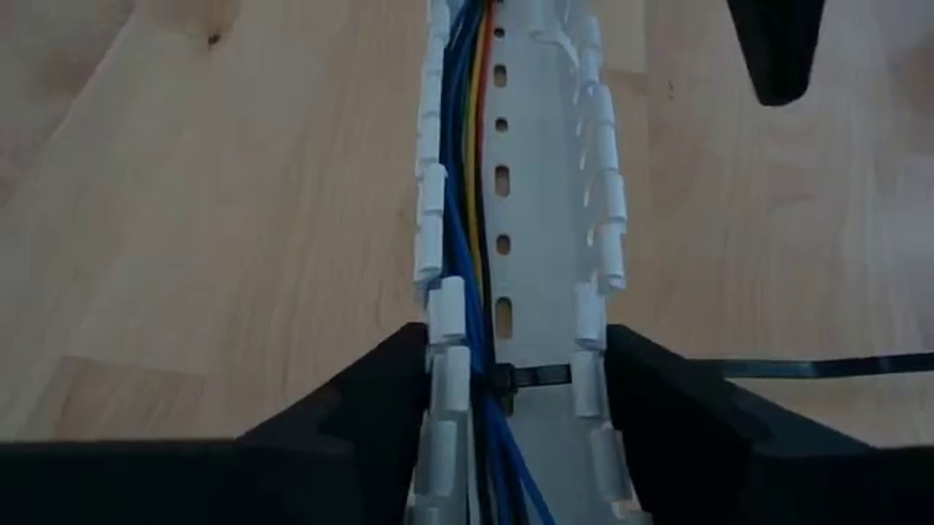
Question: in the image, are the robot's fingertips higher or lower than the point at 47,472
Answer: higher

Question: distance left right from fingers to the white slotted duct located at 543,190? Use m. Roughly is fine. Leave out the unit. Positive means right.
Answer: +0.01

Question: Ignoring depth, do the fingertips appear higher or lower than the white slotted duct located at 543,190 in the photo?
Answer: lower

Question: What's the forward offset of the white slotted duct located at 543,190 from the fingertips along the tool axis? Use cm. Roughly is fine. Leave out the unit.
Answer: 4

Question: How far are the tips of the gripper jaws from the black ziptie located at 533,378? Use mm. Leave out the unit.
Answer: 13

